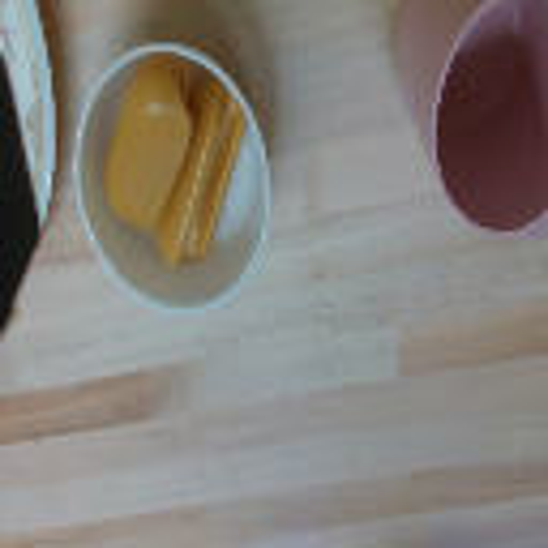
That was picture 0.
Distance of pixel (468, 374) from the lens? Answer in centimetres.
40.0
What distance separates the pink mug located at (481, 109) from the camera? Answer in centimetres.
32.4
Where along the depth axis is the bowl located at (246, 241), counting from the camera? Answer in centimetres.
32.7
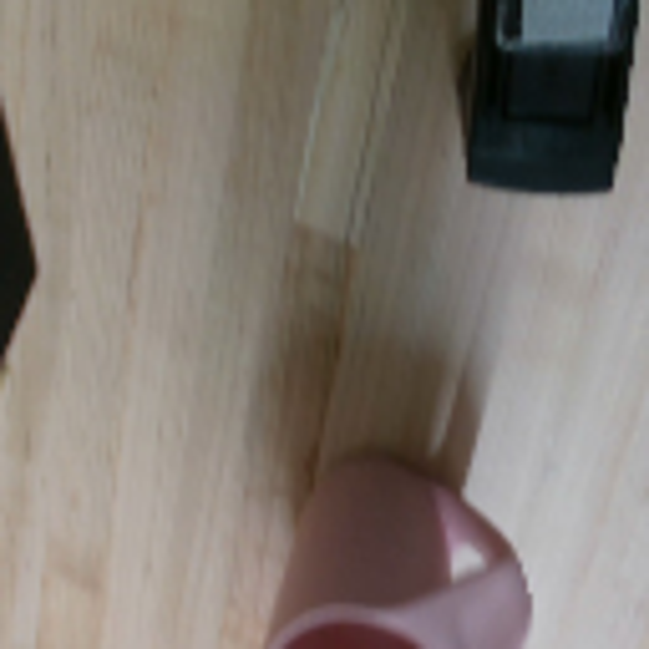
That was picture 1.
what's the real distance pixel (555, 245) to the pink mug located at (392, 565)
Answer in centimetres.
12.3
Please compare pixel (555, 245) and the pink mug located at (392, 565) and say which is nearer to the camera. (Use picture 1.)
pink mug located at (392, 565)
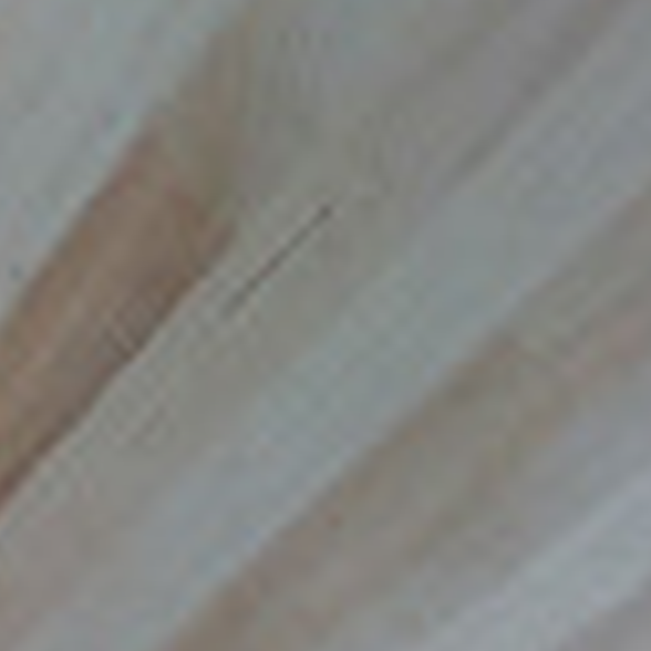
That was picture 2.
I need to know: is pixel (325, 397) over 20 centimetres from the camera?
yes
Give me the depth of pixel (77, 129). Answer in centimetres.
27.8
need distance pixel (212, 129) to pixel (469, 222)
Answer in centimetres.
6.4
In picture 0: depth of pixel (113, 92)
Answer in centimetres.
30.5
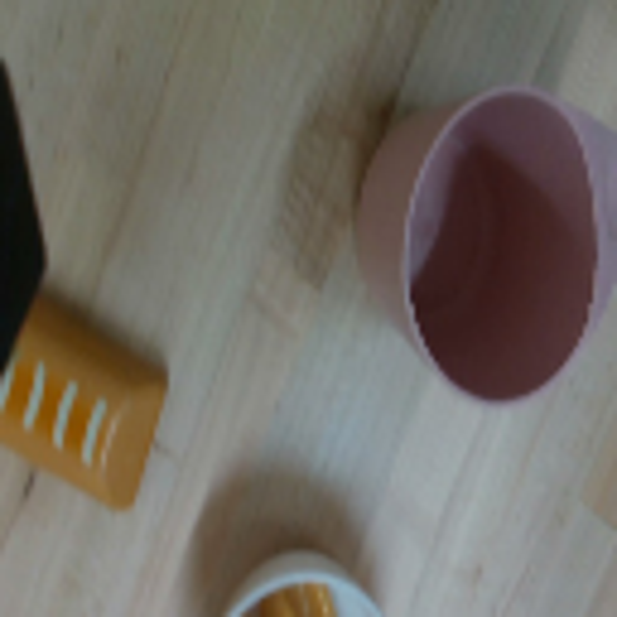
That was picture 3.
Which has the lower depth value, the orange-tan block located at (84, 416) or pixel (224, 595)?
orange-tan block located at (84, 416)
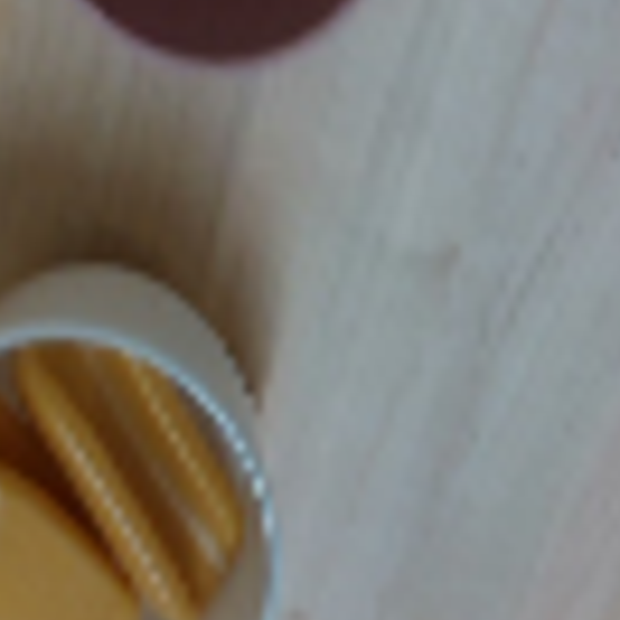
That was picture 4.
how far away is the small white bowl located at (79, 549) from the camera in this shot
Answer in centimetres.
34.1
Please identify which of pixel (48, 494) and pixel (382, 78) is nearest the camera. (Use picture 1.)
pixel (382, 78)
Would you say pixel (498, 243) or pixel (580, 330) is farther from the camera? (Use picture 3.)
pixel (498, 243)
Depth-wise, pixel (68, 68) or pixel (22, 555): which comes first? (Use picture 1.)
pixel (68, 68)
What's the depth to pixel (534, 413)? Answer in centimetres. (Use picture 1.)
28.5
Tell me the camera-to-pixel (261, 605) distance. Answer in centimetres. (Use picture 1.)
33.1
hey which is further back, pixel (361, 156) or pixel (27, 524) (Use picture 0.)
pixel (27, 524)
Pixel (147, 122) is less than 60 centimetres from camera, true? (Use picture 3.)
yes
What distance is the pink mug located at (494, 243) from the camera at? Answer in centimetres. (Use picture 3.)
30.8
